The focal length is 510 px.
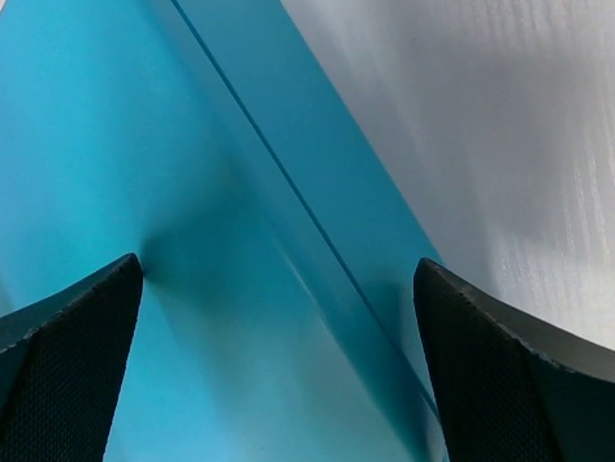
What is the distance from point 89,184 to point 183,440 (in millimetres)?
91

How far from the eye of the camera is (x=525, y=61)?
0.145 m

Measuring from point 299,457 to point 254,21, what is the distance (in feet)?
0.425

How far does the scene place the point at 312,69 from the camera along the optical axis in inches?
6.60

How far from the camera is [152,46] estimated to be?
0.407ft

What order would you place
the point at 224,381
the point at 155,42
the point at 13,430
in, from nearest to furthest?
1. the point at 13,430
2. the point at 155,42
3. the point at 224,381

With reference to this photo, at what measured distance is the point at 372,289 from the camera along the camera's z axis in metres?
0.137

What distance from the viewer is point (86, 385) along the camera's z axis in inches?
4.31

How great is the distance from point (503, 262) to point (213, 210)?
3.88 inches

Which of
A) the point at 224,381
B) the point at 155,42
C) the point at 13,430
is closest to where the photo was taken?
the point at 13,430

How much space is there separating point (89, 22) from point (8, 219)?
88mm

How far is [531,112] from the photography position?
0.491ft

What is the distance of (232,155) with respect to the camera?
0.409 ft

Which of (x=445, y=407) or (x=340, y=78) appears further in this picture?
(x=340, y=78)

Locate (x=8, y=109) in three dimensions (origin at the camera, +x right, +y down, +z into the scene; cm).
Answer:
(-9.7, -3.9, 15.8)

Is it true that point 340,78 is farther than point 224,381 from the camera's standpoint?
Yes

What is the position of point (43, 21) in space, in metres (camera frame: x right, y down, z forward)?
(-0.074, -0.059, 0.137)

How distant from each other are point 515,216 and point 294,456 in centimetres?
9.9

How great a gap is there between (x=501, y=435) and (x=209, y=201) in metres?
0.083

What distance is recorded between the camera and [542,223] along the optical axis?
0.525ft

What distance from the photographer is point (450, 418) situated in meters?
0.121

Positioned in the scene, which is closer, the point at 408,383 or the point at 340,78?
the point at 408,383

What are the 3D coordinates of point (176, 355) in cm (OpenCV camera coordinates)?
(-4.1, 3.9, 15.8)
